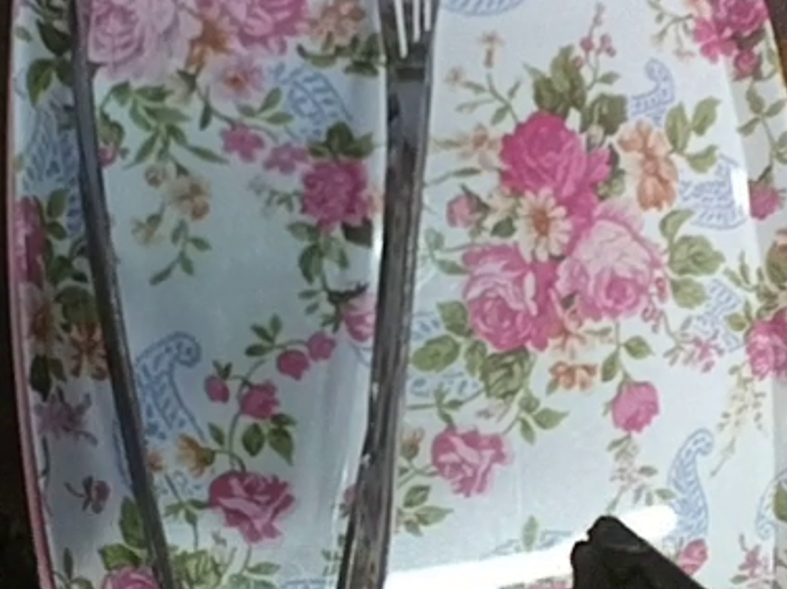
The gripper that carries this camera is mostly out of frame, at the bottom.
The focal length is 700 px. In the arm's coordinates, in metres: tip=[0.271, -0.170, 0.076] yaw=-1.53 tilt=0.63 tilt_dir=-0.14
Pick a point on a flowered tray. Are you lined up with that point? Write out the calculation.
Flowered tray: pixel (619, 352)
Going straight down, the gripper lands at: (270, 480)
Offset right in the image: about 0.092 m
Offset up in the image: about 0.027 m
Image right, in the arm's axes = (cos(yaw), sin(yaw)) = (cos(-1.53), sin(-1.53)) = (0.041, -0.999)
Image up, in the arm's axes = (-sin(yaw), cos(yaw)) = (0.999, 0.041)
Move = offset right * image right + offset up * image up = 0.092 * (0.041, -0.999) + 0.027 * (0.999, 0.041) = (0.031, -0.091) m
New position = tip + move = (0.271, -0.170) + (0.031, -0.091) = (0.302, -0.261) m
Length of the move = sqrt(0.031^2 + (-0.091)^2) = 0.096 m
Lined up (within 0.02 m)? 0.096 >= 0.02, so no
